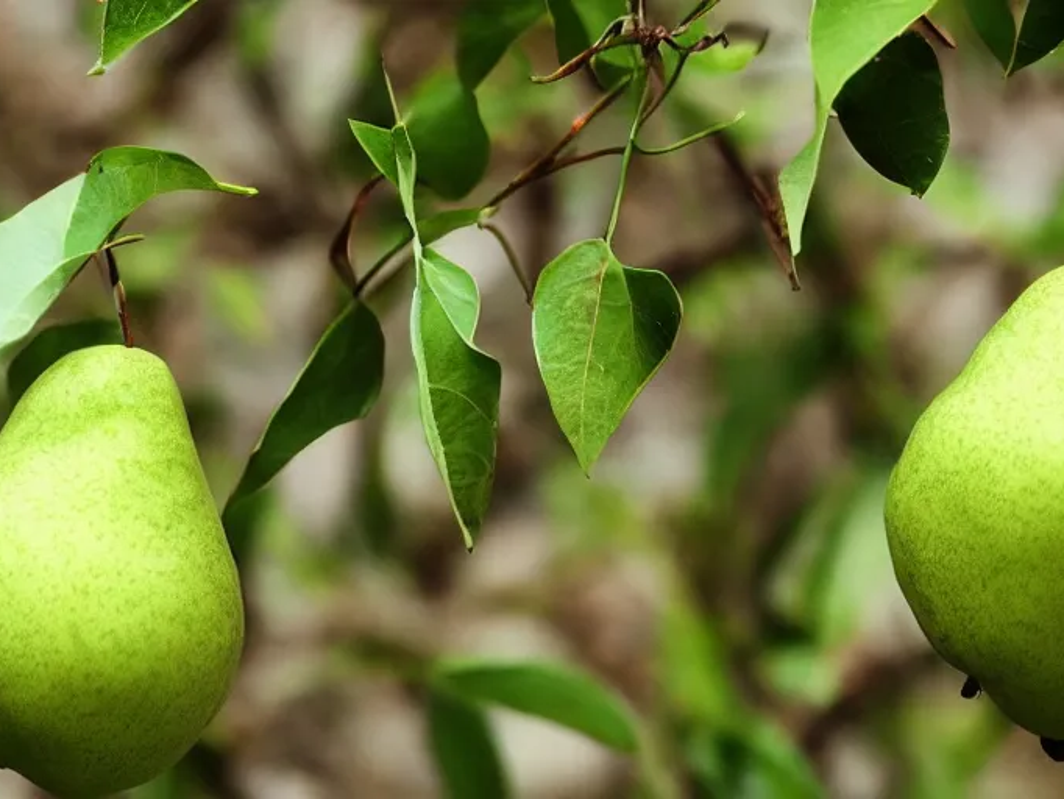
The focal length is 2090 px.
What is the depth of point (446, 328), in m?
0.410
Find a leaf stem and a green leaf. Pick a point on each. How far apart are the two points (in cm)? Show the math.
Leaf stem: at (629, 152), depth ≈ 43.0 cm
Green leaf: at (454, 386), depth ≈ 40.8 cm
Offset across the image ≈ 5.9 cm
Depth offset = 43.0 − 40.8 = 2.2 cm
Distance = √(offset across the image² + depth offset²) = √(5.9² + 2.2²) = 6.3 cm
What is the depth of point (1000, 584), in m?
0.411
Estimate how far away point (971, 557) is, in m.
0.414
